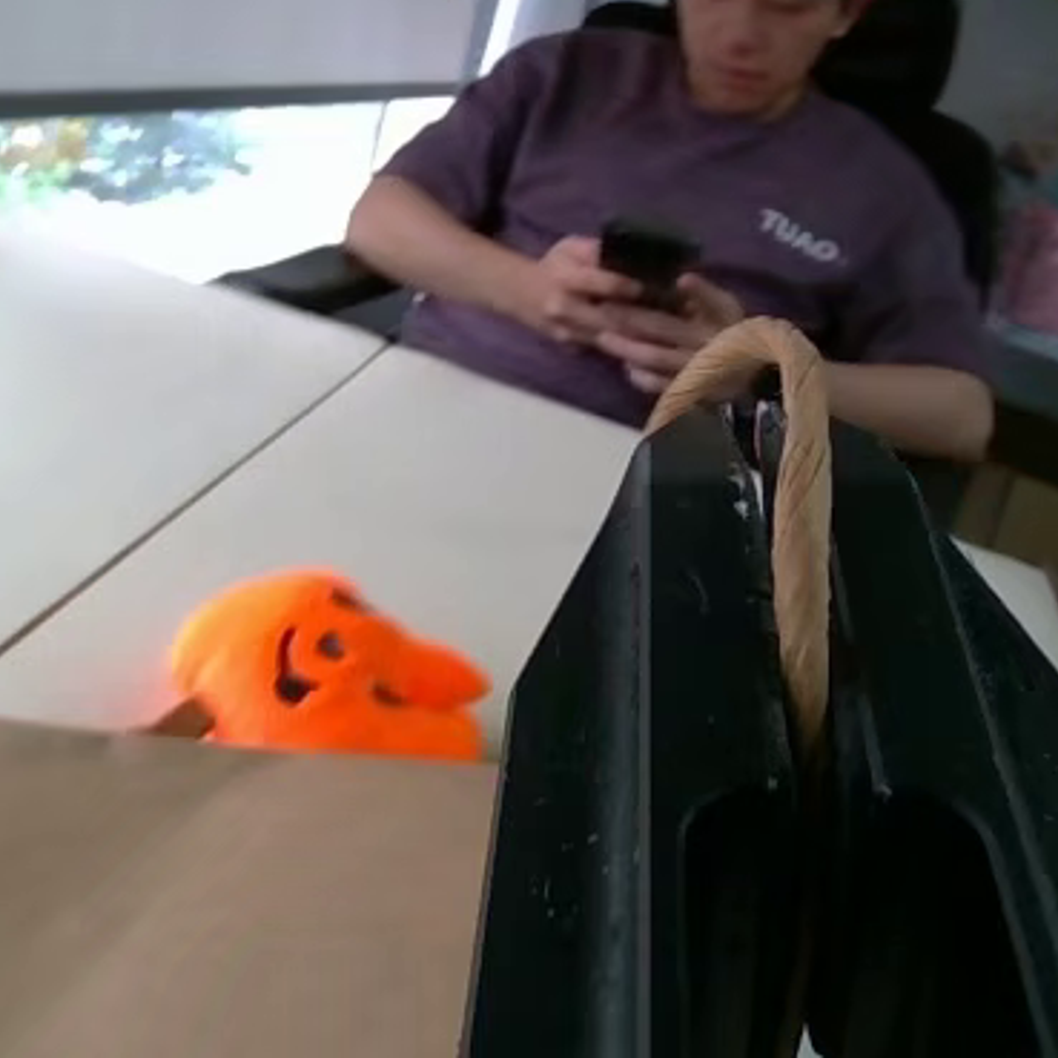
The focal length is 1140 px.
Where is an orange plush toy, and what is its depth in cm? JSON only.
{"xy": [296, 669], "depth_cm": 30.7}
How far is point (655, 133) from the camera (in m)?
1.050
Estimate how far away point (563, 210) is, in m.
1.045
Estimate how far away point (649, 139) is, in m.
1.048
